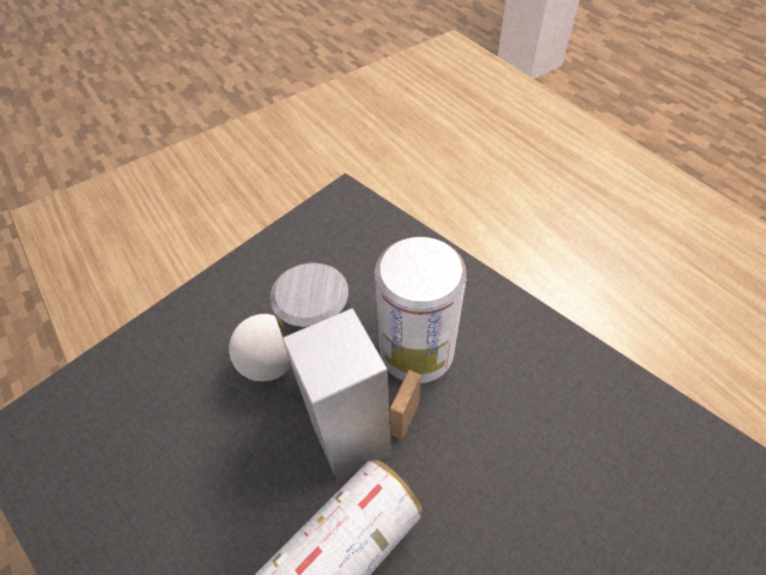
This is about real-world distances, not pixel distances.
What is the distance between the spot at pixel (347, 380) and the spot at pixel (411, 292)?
9 centimetres

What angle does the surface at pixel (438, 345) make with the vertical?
0 deg

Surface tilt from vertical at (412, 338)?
0 deg

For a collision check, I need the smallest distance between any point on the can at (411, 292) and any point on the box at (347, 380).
3 centimetres

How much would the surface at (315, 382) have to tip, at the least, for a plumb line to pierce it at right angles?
0 deg

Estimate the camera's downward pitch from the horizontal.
53 deg

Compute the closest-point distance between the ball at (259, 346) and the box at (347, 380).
5 centimetres

